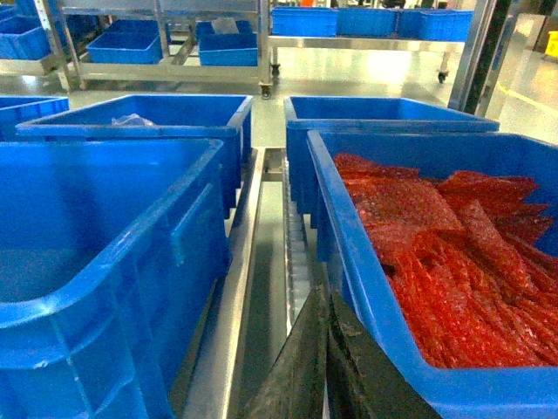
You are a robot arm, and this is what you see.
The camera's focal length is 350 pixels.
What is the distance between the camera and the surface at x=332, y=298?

Approx. 93 millimeters

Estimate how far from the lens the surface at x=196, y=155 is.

Approx. 441 millimeters

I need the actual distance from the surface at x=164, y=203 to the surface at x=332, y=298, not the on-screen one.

Approx. 198 millimeters

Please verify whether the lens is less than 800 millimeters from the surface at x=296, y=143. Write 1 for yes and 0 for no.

1

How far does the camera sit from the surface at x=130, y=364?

Approx. 209 millimeters

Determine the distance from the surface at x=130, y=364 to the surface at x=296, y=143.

Approx. 456 millimeters

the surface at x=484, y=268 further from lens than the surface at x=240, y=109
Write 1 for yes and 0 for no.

0

